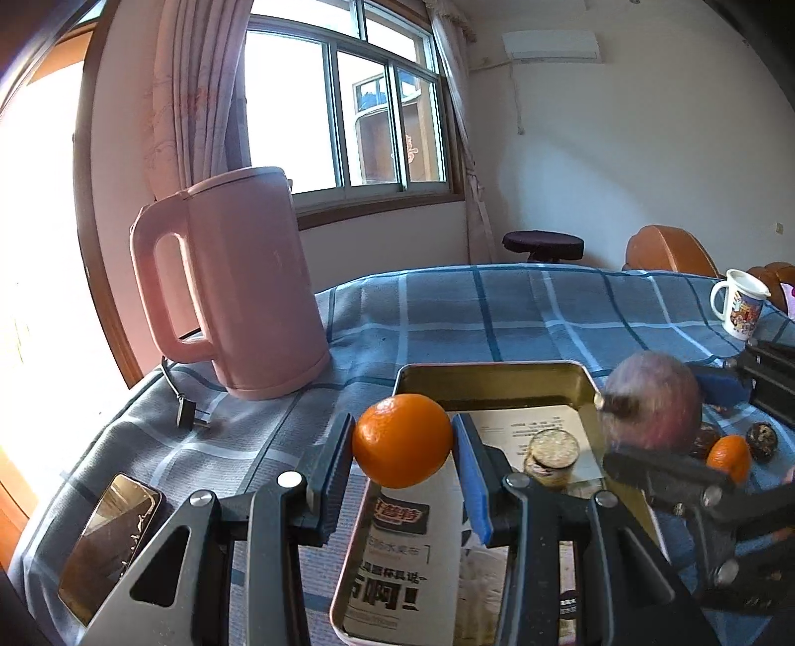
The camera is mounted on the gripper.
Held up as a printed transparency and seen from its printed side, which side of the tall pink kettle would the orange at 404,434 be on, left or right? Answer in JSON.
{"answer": "right"}

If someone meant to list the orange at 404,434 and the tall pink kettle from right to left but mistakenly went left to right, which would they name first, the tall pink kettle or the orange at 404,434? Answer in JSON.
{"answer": "the tall pink kettle"}

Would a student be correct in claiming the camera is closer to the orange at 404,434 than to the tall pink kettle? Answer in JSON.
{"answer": "yes"}

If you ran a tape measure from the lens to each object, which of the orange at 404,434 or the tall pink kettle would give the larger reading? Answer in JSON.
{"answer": "the tall pink kettle"}

